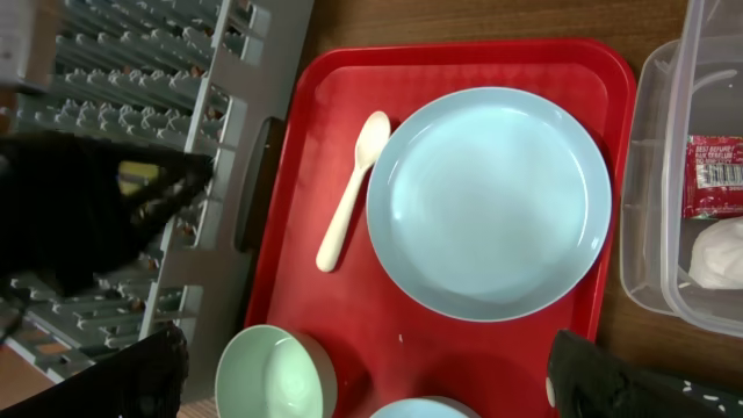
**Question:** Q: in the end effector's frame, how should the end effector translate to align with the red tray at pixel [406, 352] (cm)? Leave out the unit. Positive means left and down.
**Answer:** -3.2, +17.4

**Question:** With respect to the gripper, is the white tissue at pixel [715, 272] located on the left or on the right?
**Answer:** right

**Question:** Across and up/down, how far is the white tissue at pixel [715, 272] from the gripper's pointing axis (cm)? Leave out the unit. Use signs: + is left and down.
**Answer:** -20.1, +5.3

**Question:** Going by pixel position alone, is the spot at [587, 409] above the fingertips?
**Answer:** no

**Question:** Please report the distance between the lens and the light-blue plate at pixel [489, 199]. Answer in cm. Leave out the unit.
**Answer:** 30.7

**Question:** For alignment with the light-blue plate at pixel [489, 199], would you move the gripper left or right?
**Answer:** right

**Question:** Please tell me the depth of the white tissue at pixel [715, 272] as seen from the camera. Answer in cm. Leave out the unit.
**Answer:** 21.7

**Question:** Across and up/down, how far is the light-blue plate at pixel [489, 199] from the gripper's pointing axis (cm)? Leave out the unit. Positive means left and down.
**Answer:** -9.7, +5.0

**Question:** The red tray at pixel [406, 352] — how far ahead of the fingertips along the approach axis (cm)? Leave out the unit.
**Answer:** 16.9

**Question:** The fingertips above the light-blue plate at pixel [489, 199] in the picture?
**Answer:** no

